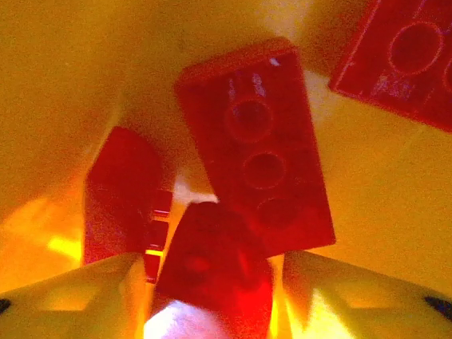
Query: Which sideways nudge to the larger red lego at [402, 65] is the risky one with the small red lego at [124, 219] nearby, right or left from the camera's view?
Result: Left
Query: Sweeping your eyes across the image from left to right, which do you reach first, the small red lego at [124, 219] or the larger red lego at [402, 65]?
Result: The small red lego
